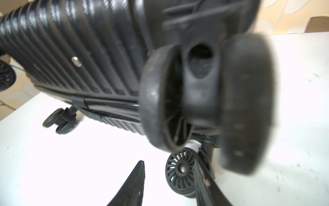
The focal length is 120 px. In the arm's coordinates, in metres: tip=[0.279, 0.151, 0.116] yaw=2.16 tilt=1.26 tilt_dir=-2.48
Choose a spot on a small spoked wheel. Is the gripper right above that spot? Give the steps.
Small spoked wheel: at (180, 171)
Where the gripper would land: (171, 168)
Error right in the picture ≈ 0.000 m
Error up in the picture ≈ 0.019 m, after correcting for the viewing angle (in raw pixels, the point is below the landing spot)
Picture right, in the arm's axes = (cos(yaw), sin(yaw)) = (cos(2.16), sin(2.16)) = (-0.556, 0.831)
Picture up, in the arm's axes = (-sin(yaw), cos(yaw)) = (-0.831, -0.556)
Move = error right * picture right + error up * picture up = 0.000 * (-0.556, 0.831) + 0.019 * (-0.831, -0.556) = (-0.016, -0.011) m
Goal = tip + move = (0.279, 0.151) + (-0.016, -0.011) = (0.263, 0.140) m
Length of the move = sqrt((-0.016)^2 + (-0.011)^2) = 0.019 m
Lined up (within 0.02 m)? 0.019 < 0.02, so yes
